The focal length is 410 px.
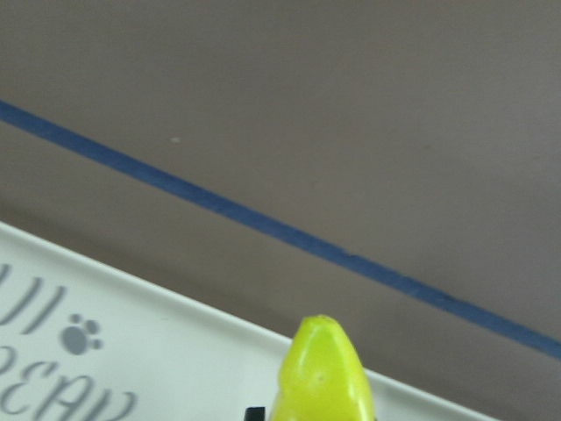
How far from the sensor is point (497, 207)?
21.9 centimetres

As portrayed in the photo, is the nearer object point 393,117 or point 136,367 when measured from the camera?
point 136,367

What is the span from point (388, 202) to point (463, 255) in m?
0.048

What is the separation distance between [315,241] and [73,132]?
0.445 ft

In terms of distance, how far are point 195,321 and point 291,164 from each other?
0.093 m

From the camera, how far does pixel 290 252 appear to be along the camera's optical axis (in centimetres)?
20.9

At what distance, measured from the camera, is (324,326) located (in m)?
0.144

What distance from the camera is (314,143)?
216 millimetres

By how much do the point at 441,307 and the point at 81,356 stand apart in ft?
0.590

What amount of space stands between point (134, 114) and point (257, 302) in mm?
115

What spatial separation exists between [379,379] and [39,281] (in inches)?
6.81

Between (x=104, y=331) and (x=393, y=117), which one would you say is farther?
(x=393, y=117)

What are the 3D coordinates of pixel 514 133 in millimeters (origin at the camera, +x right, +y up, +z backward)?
(129, 44, -224)

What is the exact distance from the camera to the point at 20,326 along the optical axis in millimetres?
193

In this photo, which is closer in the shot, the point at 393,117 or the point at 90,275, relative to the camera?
the point at 90,275

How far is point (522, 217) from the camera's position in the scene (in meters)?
0.219

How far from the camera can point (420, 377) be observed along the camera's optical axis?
206 mm

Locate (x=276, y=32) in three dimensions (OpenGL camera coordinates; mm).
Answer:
(-2, 98, -221)

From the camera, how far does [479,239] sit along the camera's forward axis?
0.710ft

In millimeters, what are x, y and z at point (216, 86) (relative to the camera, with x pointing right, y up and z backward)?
(-34, 67, -216)

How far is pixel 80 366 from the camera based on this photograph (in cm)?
19.3
